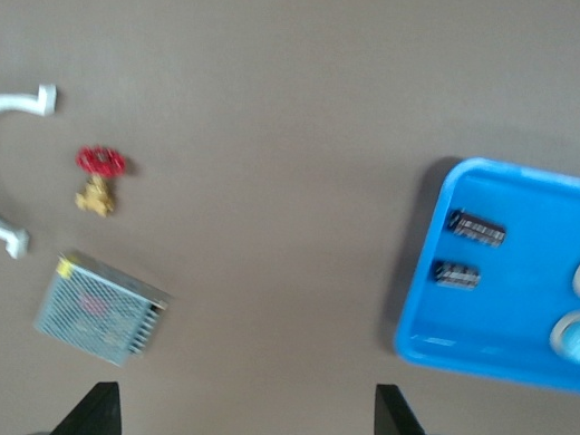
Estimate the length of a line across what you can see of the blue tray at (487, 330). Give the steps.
True span ≈ 26.7 cm
Edge pixels: (508, 378), (547, 172)
Span in pixels = sqrt((547 - 508)^2 + (378 - 172)^2) = 210 px
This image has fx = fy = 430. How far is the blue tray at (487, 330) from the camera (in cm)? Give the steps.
Distance from the camera = focal length * true span / span in pixels = 430 * 26.7 / 210 = 54.7 cm
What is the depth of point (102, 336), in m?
0.53
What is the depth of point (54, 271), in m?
0.54
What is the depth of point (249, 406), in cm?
59.8
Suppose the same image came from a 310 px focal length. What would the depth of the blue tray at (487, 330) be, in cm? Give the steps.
Distance from the camera = focal length * true span / span in pixels = 310 * 26.7 / 210 = 39.4 cm
